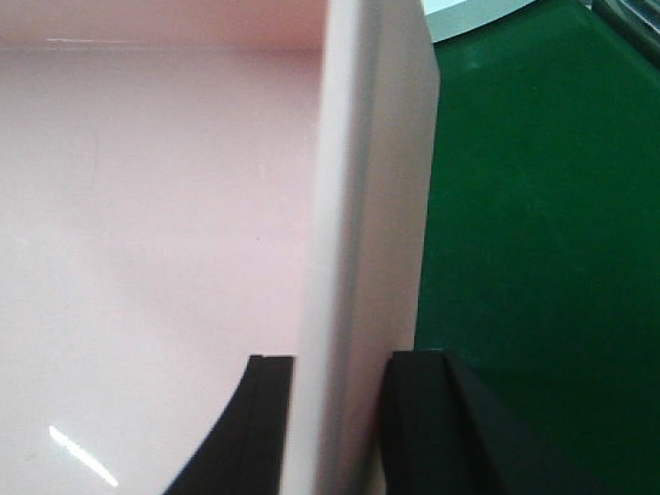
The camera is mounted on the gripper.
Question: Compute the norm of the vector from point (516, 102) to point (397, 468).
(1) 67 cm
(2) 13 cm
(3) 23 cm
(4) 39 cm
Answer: 4

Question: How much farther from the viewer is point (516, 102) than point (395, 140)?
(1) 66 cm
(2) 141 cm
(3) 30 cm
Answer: 3

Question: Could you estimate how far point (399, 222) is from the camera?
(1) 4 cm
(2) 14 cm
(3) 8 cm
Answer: 2

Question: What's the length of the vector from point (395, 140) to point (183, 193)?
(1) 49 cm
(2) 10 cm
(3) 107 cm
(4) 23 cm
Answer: 2

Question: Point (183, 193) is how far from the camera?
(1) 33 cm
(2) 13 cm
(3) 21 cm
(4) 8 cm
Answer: 3

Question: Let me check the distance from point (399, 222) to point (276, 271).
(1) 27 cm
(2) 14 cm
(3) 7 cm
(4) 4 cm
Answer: 3

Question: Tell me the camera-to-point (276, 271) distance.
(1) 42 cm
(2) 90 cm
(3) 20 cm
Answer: 3

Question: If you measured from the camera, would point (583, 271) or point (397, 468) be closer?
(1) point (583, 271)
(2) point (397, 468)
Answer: 2

